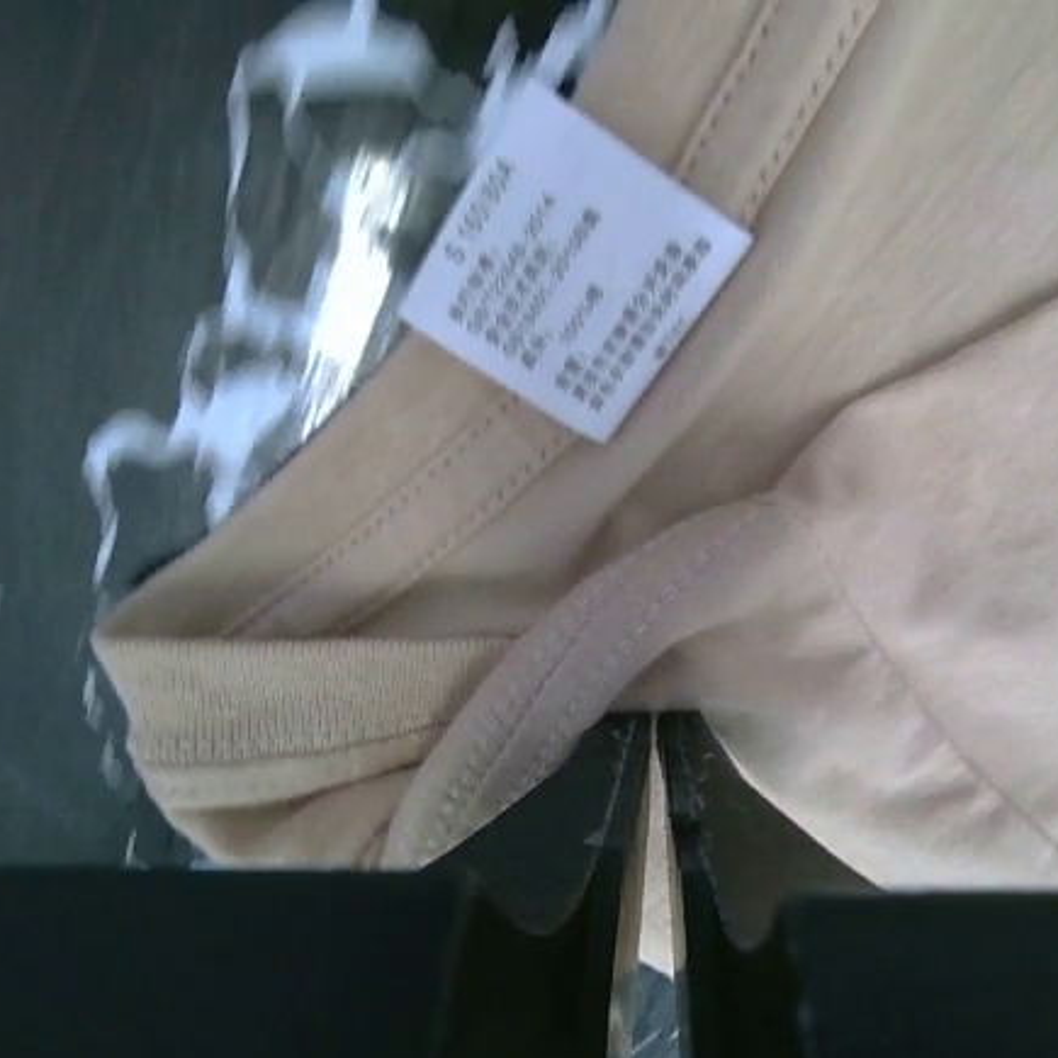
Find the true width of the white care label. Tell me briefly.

3.1 cm or so.

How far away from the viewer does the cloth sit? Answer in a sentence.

I'd estimate 13.2 cm.

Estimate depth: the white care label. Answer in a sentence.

The camera is 11.4 cm from the white care label.

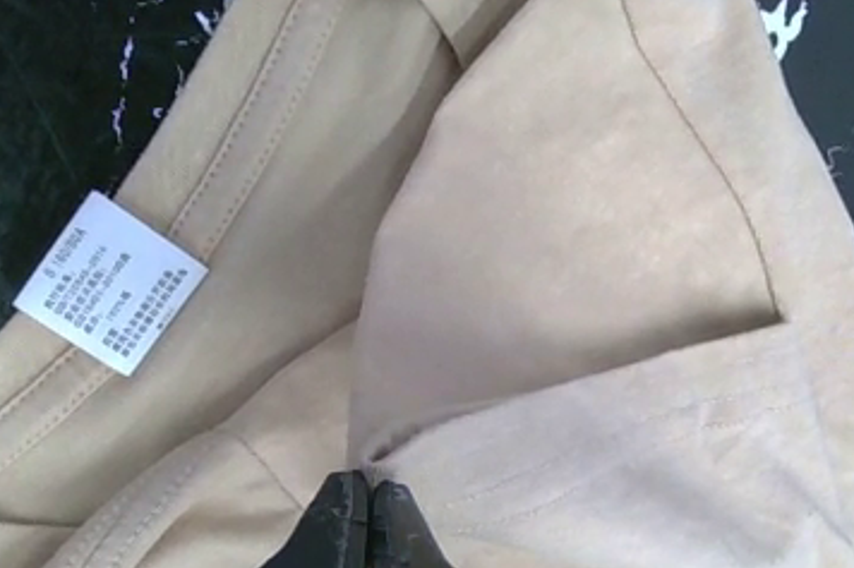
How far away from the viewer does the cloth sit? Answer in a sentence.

I'd estimate 22.1 cm.

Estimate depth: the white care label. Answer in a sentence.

The camera is 20.5 cm from the white care label.

